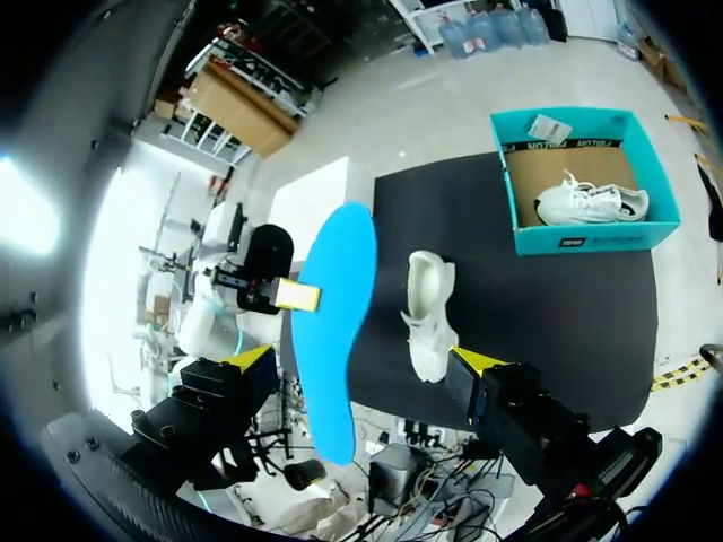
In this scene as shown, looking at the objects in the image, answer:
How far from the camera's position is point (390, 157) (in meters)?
1.77

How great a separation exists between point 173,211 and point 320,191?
420.6 centimetres

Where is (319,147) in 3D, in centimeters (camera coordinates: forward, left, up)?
(245.0, 48.5, 133.9)

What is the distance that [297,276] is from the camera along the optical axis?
0.88 m

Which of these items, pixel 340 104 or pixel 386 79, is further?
pixel 340 104

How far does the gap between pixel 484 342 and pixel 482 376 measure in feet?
1.51

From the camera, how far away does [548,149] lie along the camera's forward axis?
0.42 metres

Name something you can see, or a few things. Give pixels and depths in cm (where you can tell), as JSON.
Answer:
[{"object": "insole", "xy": [338, 328], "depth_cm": 18.5}, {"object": "shoe", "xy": [429, 311], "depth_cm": 42.8}, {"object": "shoebox", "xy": [582, 242]}]

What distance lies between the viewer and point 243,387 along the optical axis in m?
0.07

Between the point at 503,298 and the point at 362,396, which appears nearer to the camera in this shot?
the point at 503,298

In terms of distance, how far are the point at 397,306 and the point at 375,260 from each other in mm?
450

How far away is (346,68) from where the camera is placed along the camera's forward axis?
274.2 cm

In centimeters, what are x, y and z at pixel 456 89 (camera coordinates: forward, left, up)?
(151.3, -80.9, 149.7)

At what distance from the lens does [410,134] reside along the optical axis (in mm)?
1698

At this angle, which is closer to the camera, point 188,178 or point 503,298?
point 503,298

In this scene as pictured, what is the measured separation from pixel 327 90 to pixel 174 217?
334.6 cm

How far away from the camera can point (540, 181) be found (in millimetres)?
434

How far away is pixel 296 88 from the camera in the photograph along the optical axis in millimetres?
2649
